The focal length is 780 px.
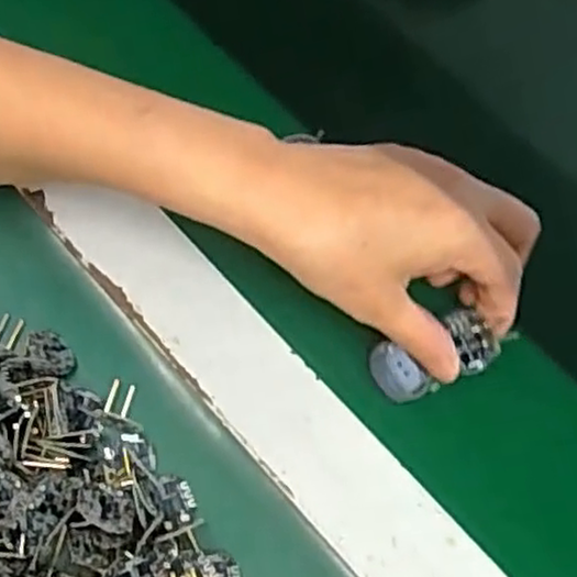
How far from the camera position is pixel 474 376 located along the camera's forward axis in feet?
1.26

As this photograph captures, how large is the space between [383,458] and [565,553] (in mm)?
97

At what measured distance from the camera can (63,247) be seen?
1.225 feet

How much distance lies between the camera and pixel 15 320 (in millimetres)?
359

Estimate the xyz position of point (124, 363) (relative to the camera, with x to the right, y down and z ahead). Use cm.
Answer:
(-7.8, 3.5, 36.1)

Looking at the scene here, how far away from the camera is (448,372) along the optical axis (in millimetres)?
371

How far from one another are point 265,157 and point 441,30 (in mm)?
799

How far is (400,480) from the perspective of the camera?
36.2 cm

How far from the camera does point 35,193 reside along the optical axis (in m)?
0.38

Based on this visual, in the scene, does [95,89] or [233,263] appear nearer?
[95,89]

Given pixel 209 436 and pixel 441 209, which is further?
pixel 209 436

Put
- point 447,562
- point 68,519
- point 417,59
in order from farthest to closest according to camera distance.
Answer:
1. point 417,59
2. point 447,562
3. point 68,519

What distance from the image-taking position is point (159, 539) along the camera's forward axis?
1.053 ft

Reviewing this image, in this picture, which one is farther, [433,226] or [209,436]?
[209,436]

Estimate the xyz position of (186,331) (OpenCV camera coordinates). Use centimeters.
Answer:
(-5.0, 2.1, 37.2)

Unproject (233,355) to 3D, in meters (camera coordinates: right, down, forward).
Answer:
(-0.027, 0.032, 0.371)

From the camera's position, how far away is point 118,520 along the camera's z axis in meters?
0.30

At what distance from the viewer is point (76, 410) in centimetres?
34.2

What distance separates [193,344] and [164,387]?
0.03 metres

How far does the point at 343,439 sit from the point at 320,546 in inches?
1.89

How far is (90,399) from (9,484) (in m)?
0.06

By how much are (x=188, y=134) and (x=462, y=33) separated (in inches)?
32.07

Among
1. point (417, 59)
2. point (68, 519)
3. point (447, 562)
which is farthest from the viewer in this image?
point (417, 59)
